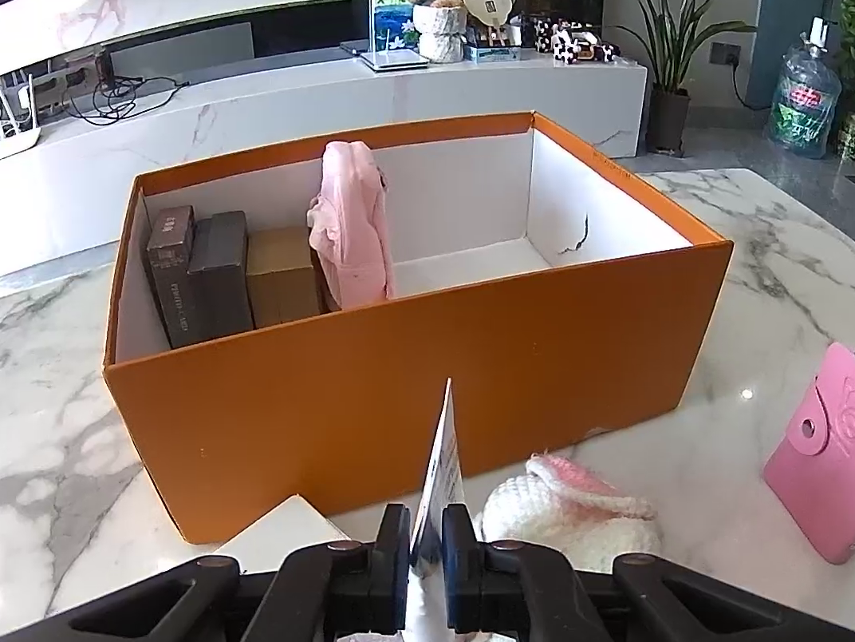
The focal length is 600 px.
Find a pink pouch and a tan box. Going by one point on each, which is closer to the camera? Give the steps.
Pink pouch: at (837, 473), depth ≈ 24.6 cm
Tan box: at (279, 257), depth ≈ 36.7 cm
Compare the depths: 24.6 < 36.7
Closer: pink pouch
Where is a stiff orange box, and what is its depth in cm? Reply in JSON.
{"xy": [554, 286], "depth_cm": 24.7}
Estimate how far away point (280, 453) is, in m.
0.25
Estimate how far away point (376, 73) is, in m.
1.38
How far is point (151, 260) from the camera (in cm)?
32.7
